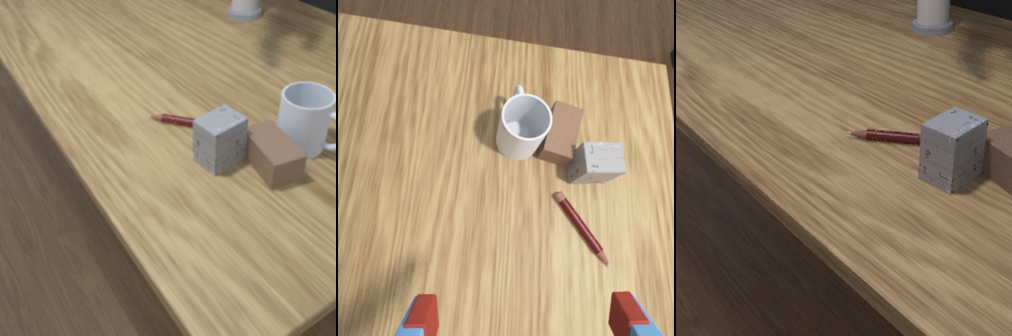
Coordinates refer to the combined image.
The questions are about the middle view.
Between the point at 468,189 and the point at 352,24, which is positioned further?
the point at 352,24

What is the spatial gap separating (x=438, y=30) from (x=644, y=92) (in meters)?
0.450

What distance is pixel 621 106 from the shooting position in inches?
21.24

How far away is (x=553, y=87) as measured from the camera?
53.0 centimetres

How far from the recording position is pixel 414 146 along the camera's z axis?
459 mm

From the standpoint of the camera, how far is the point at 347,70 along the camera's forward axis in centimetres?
48.3

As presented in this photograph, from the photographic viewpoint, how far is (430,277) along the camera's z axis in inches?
15.89

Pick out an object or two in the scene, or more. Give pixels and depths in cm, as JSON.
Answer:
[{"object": "box", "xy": [596, 163], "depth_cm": 40.7}, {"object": "mug", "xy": [523, 123], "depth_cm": 49.4}, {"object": "marker", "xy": [581, 226], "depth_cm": 44.0}]

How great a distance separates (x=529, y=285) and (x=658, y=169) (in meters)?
0.333

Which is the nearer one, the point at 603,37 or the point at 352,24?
the point at 352,24

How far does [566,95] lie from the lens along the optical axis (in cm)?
53.0

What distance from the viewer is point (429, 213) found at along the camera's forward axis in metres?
0.430

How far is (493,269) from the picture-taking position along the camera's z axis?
41.8 cm

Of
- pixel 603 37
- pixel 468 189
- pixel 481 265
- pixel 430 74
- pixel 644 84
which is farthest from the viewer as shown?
pixel 603 37

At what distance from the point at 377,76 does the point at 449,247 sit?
0.336 metres

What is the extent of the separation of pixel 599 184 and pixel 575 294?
194 millimetres

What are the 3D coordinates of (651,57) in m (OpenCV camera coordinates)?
(0.842, -0.639, 1.510)

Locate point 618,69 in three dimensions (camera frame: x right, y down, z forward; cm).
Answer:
(24.3, -21.3, 56.5)
